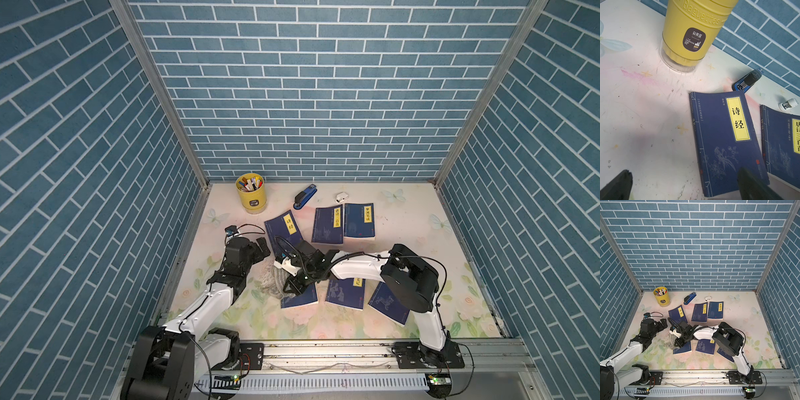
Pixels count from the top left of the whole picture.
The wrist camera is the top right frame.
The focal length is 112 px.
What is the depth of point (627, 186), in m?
0.084
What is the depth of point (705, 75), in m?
0.312
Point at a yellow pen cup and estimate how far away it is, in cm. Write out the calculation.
Pixel: (692, 31)
Opposite edges: (667, 11), (714, 39)
Size in the image = √((714 - 667)² + (39 - 11)²) = 55 px
True size ≈ 10.0 cm
Distance from the camera = focal length × true size / size in the image = 112 × 10.0 / 55 = 20.4 cm
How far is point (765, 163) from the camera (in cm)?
24.4
